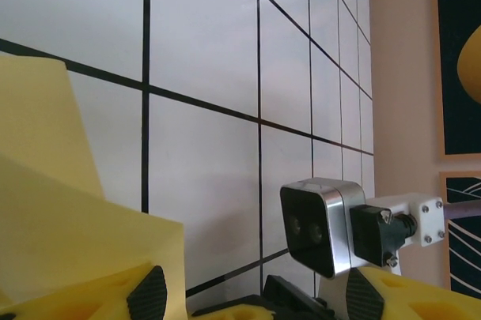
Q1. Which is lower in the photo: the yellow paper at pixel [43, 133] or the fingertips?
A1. The fingertips

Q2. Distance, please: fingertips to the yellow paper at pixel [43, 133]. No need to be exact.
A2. Approximately 0.09 metres

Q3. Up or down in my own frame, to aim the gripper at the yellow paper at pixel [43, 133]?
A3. Up

